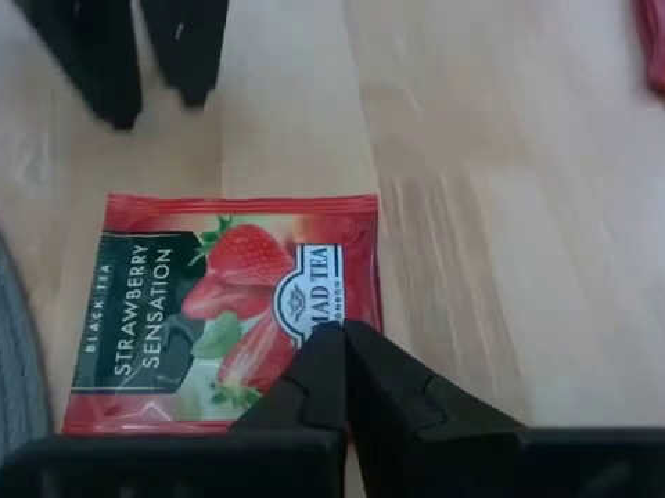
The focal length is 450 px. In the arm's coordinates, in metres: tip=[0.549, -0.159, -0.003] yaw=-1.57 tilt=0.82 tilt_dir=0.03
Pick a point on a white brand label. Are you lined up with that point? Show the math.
White brand label: pixel (315, 310)
Where the gripper would land if lowered straight down: (337, 331)
Gap right in the image ~ -0.006 m
Gap up in the image ~ 0.003 m
Image right, in the arm's axes = (cos(yaw), sin(yaw)) = (cos(-1.57), sin(-1.57)) = (0.001, -1.000)
Image up, in the arm's axes = (-sin(yaw), cos(yaw)) = (1.000, 0.001)
Move = gap right * image right + gap up * image up = -0.006 * (0.001, -1.000) + 0.003 * (1.000, 0.001) = (0.003, 0.006) m
New position = tip + move = (0.549, -0.159) + (0.003, 0.006) = (0.552, -0.153) m
Length of the move = sqrt(0.003**2 + 0.006**2) = 0.007 m
Lined up (within 0.02 m)? 0.007 < 0.02, so yes
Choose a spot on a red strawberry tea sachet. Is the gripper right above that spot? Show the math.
Red strawberry tea sachet: pixel (226, 274)
Where the gripper would land if lowered straight down: (337, 331)
Gap right in the image ~ -0.027 m
Gap up in the image ~ 0.012 m
Image right, in the arm's axes = (cos(yaw), sin(yaw)) = (cos(-1.57), sin(-1.57)) = (0.001, -1.000)
Image up, in the arm's axes = (-sin(yaw), cos(yaw)) = (1.000, 0.001)
Move = gap right * image right + gap up * image up = -0.027 * (0.001, -1.000) + 0.012 * (1.000, 0.001) = (0.012, 0.027) m
New position = tip + move = (0.549, -0.159) + (0.012, 0.027) = (0.561, -0.132) m
Length of the move = sqrt(0.012**2 + 0.027**2) = 0.030 m
Lined up (within 0.02 m)? 0.030 >= 0.02, so no
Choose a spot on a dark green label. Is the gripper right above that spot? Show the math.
Dark green label: pixel (140, 334)
Where the gripper would land if lowered straight down: (337, 331)
Gap right in the image ~ -0.046 m
Gap up in the image ~ -0.002 m
Image right, in the arm's axes = (cos(yaw), sin(yaw)) = (cos(-1.57), sin(-1.57)) = (0.001, -1.000)
Image up, in the arm's axes = (-sin(yaw), cos(yaw)) = (1.000, 0.001)
Move = gap right * image right + gap up * image up = -0.046 * (0.001, -1.000) + (-0.002) * (1.000, 0.001) = (-0.002, 0.046) m
New position = tip + move = (0.549, -0.159) + (-0.002, 0.046) = (0.547, -0.113) m
Length of the move = sqrt((-0.002)**2 + 0.046**2) = 0.046 m
Lined up (within 0.02 m)? 0.046 >= 0.02, so no
